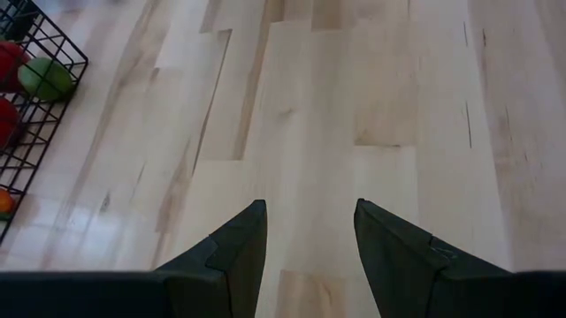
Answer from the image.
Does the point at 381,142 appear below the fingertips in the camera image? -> no
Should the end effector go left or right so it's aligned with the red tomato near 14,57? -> left
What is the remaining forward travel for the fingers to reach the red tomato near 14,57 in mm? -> 255
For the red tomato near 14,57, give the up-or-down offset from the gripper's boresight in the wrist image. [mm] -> 56 up
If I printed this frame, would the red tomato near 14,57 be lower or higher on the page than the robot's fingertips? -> higher
